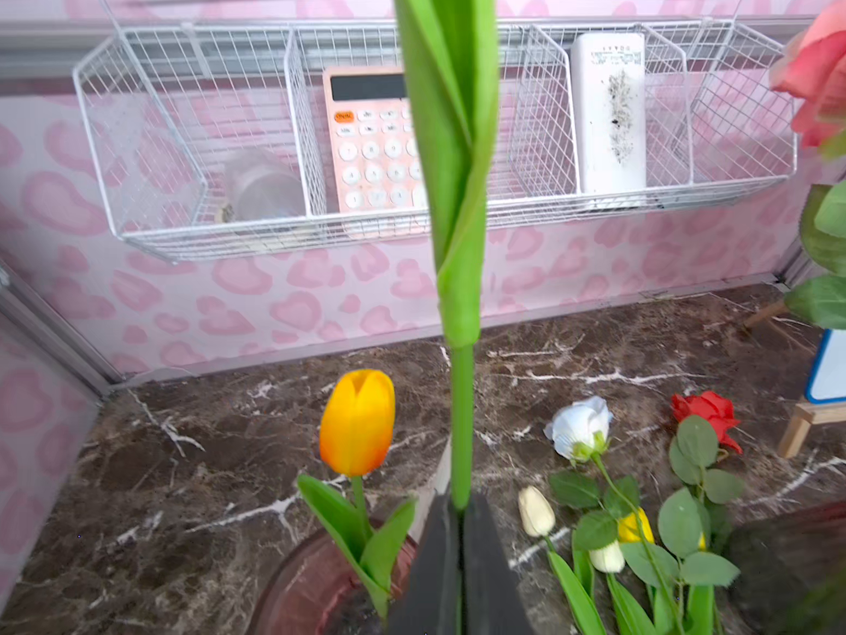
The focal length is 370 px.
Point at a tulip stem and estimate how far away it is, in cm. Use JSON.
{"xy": [462, 355], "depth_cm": 7.5}
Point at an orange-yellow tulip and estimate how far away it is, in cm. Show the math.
Location: (360, 408)
Endpoints: (322, 418), (393, 426)
Size in pixels = √((393 - 322)² + (426 - 418)²) = 71 px
Real size ≈ 3.0 cm
Depth = focal length × real size / size in pixels = 370 × 3.0 / 71 = 15.6 cm
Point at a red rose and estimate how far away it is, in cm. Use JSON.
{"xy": [710, 406], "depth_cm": 44.9}
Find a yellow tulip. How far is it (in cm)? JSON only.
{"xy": [626, 529], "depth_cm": 38.6}
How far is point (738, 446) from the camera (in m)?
0.445
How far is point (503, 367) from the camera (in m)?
0.553
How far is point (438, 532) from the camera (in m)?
0.075
